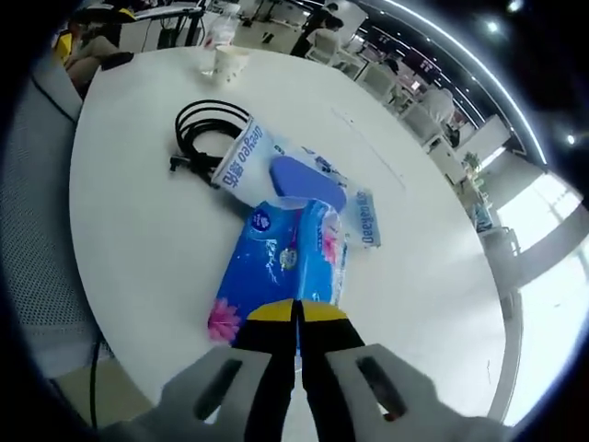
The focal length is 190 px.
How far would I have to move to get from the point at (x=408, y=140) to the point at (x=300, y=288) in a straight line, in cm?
About 83.3 cm.
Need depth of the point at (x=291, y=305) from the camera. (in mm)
I'd say 97 mm.
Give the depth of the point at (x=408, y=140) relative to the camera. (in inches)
27.4 in or so.
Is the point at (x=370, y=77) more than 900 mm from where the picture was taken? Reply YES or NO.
YES
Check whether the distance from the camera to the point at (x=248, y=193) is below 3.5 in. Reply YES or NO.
NO
